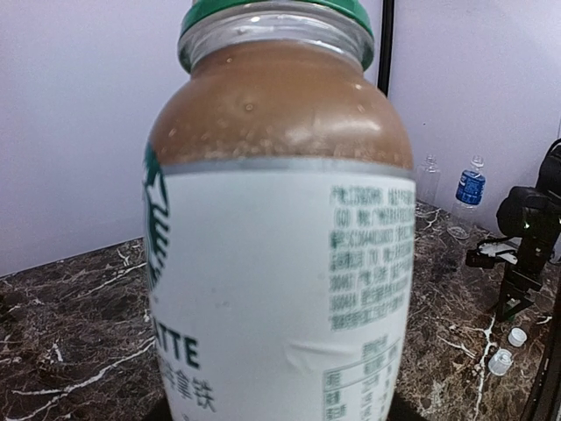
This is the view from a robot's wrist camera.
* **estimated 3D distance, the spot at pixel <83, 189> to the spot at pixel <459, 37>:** 1067 mm.
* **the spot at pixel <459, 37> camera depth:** 677 mm.
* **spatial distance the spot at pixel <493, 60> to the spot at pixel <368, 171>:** 931 mm.
